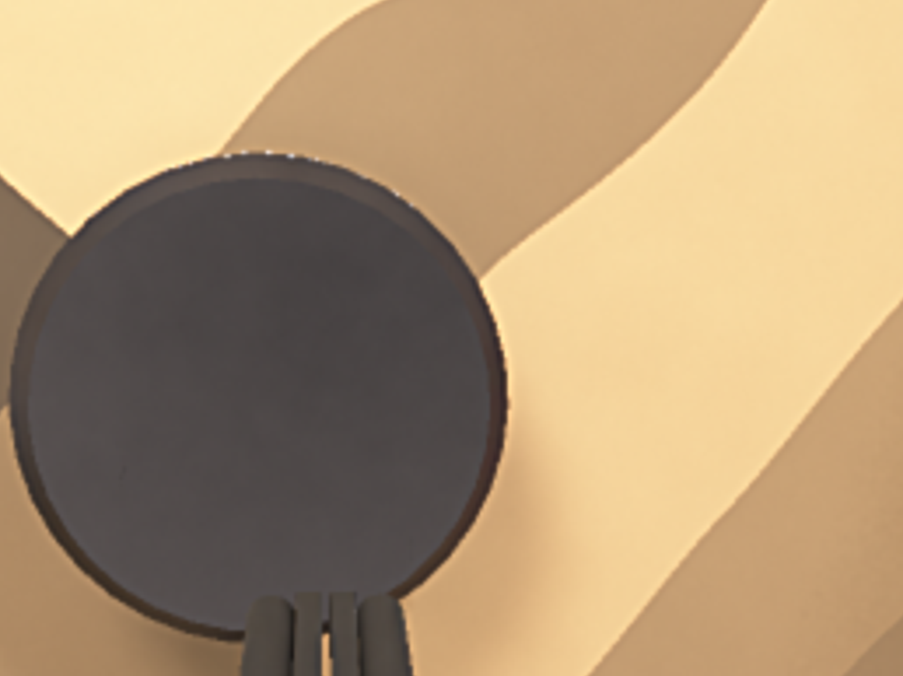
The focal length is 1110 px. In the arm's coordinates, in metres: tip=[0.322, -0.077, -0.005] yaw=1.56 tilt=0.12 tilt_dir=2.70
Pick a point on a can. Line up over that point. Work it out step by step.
Can: pixel (257, 394)
Going straight down, the gripper lands at: (296, 445)
Error right in the picture ≈ -0.006 m
Error up in the picture ≈ 0.009 m
Picture right, in the arm's axes = (cos(yaw), sin(yaw)) = (cos(1.56), sin(1.56)) = (0.011, 1.000)
Picture up, in the arm's axes = (-sin(yaw), cos(yaw)) = (-1.000, 0.011)
Move = error right · picture right + error up · picture up = -0.006 · (0.011, 1.000) + 0.009 · (-1.000, 0.011) = (-0.009, -0.006) m
Target = tip + move = (0.322, -0.077) + (-0.009, -0.006) = (0.313, -0.083) m
Length of the move = √((-0.009)² + (-0.006)²) = 0.011 m
Already lined up (within 0.02 m)? 0.011 < 0.02, so yes
